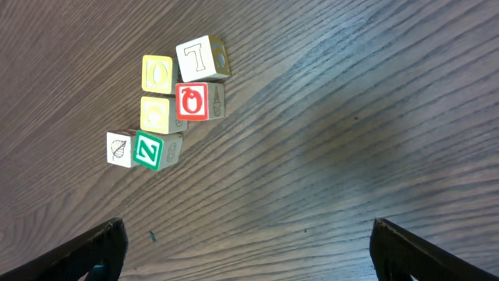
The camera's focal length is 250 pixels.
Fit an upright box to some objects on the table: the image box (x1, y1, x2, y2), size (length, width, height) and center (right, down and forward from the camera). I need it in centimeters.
wooden alphabet block: [176, 35, 231, 82]; [3.2, 3.1, 3.0]; [-3.4, -6.3, 20.7] cm
wooden alphabet block: [176, 82, 225, 121]; [3.1, 2.9, 3.1]; [-3.9, -3.3, 21.3] cm
wooden alphabet block: [133, 131, 182, 171]; [3.2, 3.2, 3.1]; [-8.2, 0.6, 23.6] cm
wooden alphabet block: [107, 129, 138, 168]; [3.2, 3.0, 3.1]; [-11.5, 0.6, 24.8] cm

